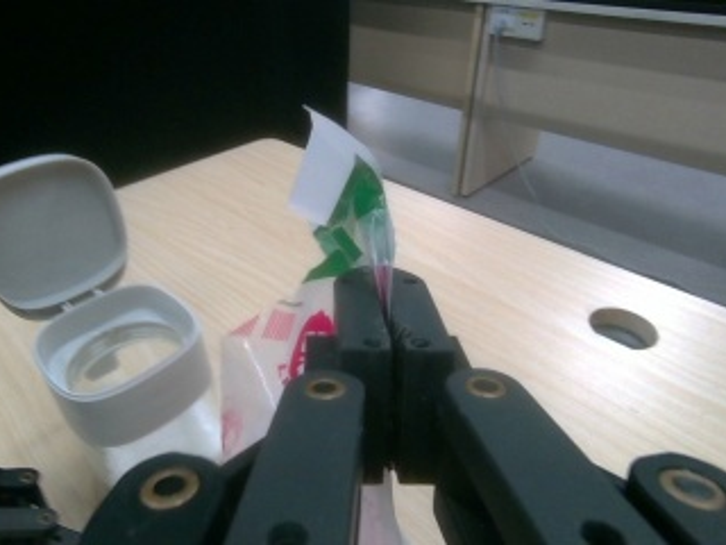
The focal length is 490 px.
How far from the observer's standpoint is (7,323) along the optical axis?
1.293ft

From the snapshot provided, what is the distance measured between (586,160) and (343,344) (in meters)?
2.48

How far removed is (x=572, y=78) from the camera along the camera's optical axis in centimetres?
155.4

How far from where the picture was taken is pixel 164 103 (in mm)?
1041

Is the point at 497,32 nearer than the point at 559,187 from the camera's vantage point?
Yes

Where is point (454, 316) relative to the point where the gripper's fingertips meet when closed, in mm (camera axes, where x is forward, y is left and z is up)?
(303, -74, -30)

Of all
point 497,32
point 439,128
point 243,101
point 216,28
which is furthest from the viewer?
point 439,128

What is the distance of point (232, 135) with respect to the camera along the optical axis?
3.992 ft

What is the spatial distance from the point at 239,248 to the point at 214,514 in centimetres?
45.5

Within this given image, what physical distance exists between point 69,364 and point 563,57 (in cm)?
165.6

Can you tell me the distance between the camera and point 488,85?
1.73 meters

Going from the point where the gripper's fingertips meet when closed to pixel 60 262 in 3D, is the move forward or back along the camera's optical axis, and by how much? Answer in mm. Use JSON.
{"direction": "forward", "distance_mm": 140}

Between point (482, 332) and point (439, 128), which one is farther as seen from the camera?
point (439, 128)

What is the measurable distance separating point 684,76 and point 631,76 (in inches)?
4.94

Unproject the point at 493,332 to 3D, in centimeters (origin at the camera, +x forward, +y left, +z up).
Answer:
(40.2, -10.3, -4.8)

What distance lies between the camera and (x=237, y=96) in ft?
3.88

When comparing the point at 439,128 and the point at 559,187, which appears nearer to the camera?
the point at 559,187

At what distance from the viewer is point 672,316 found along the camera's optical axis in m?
0.42

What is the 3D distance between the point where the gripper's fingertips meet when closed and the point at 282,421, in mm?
54

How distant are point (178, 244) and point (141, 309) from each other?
23.9cm

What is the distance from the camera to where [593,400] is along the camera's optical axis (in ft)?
1.14

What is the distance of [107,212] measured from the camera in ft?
0.87

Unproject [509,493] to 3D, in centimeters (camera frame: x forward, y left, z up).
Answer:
(5.2, -1.5, -2.3)

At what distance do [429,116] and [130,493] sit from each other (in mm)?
2826

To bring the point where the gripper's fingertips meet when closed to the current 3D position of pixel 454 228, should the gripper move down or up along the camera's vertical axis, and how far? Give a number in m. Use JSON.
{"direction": "up", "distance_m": 0.053}

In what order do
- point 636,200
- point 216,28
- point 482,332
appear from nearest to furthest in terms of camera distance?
point 482,332 < point 216,28 < point 636,200

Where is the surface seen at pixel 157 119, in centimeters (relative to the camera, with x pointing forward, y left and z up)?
(104.6, 44.9, 33.5)
